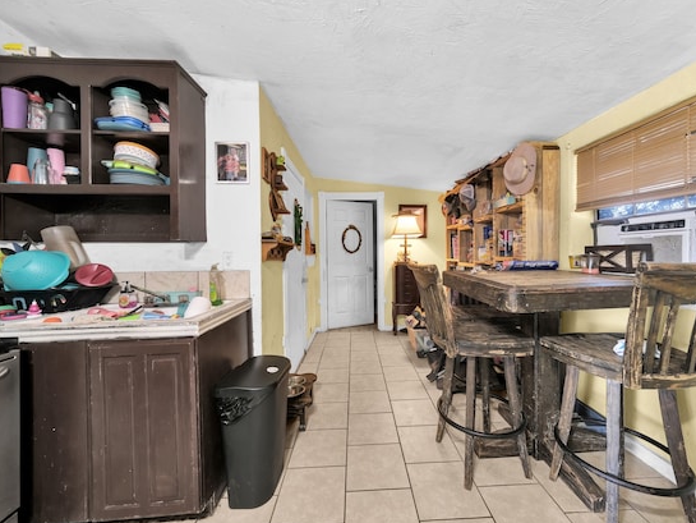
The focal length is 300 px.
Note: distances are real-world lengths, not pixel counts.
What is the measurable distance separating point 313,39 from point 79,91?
50.3 inches

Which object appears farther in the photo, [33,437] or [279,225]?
[279,225]

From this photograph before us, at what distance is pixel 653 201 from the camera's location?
5.37 ft

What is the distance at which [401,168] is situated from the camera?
137 inches

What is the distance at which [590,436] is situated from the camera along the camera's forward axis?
5.62 feet

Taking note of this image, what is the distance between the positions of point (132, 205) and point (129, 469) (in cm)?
138

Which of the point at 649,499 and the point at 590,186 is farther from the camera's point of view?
the point at 590,186

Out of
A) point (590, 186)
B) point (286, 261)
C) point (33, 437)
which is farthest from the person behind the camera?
point (286, 261)

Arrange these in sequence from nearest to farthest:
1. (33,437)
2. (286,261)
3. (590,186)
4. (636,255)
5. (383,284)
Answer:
(33,437) → (636,255) → (590,186) → (286,261) → (383,284)

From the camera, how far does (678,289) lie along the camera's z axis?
92 cm

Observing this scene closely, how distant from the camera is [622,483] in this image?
104 centimetres

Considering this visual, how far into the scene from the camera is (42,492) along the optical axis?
130cm

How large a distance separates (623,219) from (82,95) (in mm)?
3192

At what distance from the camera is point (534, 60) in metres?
1.45

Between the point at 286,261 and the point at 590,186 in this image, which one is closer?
the point at 590,186

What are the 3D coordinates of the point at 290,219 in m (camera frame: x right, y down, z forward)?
(-0.54, -0.41, 2.89)

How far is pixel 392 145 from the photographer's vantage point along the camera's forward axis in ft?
9.09

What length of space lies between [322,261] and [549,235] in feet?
9.64

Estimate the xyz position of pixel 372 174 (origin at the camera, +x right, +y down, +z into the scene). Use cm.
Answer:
(34, -115, 386)

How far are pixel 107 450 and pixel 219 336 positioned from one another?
22.9 inches

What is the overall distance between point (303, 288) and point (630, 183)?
2900mm

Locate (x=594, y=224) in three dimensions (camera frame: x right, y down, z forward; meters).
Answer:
(1.78, -0.27, 2.03)

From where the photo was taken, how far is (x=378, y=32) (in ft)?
4.41
